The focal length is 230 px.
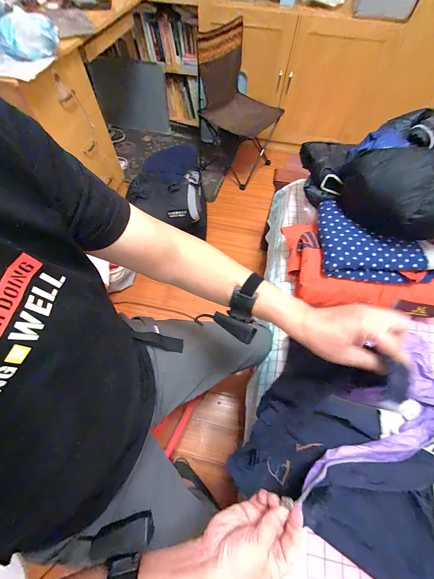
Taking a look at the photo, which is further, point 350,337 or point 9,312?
point 350,337

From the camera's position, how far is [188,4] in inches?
47.48

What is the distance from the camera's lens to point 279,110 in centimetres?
145.4

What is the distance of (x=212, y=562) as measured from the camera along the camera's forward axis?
0.272 metres

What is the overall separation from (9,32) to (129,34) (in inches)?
41.68

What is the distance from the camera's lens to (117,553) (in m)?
0.270

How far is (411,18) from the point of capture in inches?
44.80

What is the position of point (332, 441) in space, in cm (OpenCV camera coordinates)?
(25.5, 33.5, 50.4)

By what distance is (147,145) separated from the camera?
184.2 cm

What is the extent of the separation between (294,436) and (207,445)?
577 mm

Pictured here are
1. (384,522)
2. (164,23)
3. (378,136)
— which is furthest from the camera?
(164,23)

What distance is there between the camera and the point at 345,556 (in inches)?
16.84

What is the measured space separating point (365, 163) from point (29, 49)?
114.2 cm

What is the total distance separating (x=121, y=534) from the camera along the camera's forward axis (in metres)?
0.281

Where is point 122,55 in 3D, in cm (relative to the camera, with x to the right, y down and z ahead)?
(-64.8, -160.2, 156.9)

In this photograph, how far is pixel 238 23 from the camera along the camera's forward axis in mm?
1160

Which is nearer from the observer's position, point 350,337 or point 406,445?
point 350,337

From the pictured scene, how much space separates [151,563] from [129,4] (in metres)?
2.272

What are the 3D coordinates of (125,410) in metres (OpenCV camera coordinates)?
(-0.141, 0.186, 0.353)

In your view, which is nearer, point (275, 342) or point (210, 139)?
point (275, 342)

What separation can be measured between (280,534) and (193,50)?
6.804 ft

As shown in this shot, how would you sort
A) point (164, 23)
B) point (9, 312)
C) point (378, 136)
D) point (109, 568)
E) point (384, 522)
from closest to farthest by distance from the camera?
point (9, 312), point (109, 568), point (384, 522), point (378, 136), point (164, 23)

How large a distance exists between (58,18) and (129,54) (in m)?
0.598
